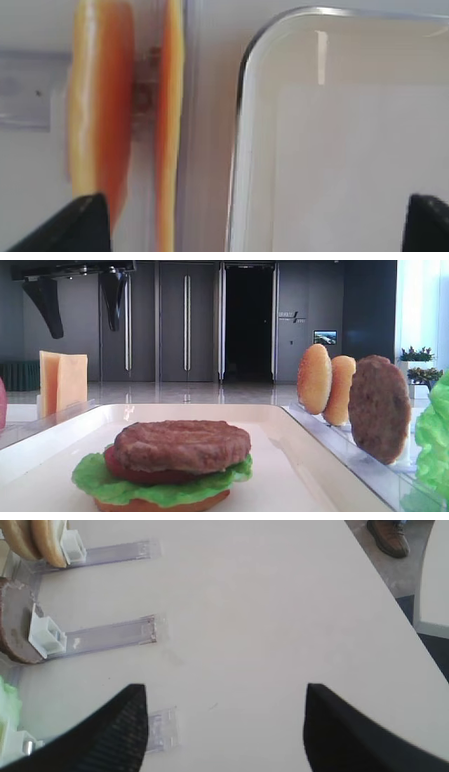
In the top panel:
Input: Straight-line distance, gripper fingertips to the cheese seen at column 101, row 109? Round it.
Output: About 0.06 m.
